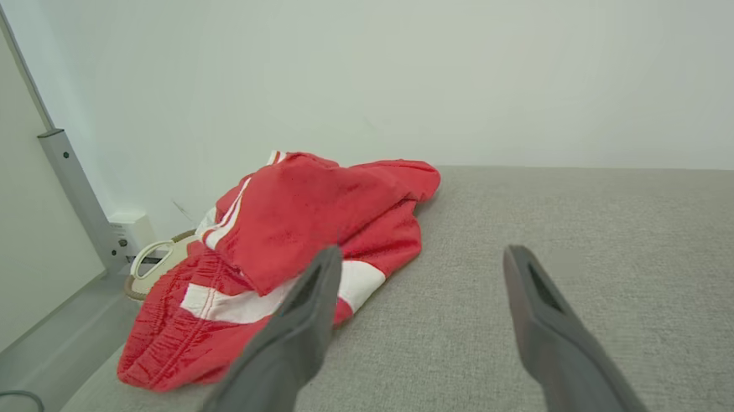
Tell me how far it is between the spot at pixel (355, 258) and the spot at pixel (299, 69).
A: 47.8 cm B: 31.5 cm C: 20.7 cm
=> A
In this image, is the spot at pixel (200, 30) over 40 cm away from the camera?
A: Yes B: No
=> A
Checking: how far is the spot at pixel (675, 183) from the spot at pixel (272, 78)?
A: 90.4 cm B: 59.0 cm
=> B
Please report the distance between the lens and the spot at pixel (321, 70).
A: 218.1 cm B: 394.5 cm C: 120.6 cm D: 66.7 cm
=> D
